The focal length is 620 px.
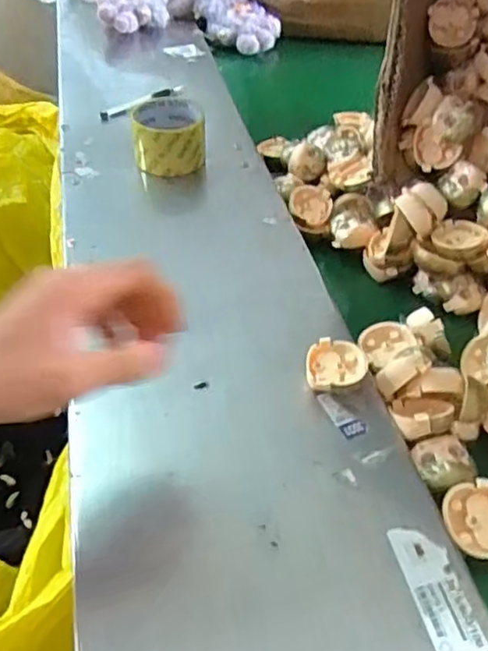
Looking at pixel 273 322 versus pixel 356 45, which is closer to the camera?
pixel 273 322

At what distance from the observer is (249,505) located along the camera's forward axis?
424mm

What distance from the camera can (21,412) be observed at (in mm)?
326

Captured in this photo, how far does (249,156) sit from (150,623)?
1.769 feet

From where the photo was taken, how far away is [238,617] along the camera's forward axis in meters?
0.375

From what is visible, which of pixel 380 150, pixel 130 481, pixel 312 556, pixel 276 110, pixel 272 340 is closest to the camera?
pixel 312 556

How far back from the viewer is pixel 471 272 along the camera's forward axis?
582 millimetres

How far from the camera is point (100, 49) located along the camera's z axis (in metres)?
1.067

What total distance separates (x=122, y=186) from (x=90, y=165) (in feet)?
0.145

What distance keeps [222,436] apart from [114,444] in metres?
0.079

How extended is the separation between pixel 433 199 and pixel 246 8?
63.7cm

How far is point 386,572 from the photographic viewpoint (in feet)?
1.291

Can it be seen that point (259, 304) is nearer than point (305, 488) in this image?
No

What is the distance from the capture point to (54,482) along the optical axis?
0.604m

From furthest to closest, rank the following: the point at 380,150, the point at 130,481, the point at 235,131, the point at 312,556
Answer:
the point at 235,131, the point at 380,150, the point at 130,481, the point at 312,556

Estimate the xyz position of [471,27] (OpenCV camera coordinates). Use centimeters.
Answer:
(23.5, -30.9, 62.5)

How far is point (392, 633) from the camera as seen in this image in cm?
37.0

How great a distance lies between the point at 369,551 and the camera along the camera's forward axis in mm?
402

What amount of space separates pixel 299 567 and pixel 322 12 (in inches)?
37.45

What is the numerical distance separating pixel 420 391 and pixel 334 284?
0.893ft

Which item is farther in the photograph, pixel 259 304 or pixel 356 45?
pixel 356 45

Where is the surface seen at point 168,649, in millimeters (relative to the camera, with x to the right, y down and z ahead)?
(-43, 183, 363)

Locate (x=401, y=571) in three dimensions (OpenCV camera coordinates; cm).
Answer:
(9.8, 15.2, 39.4)
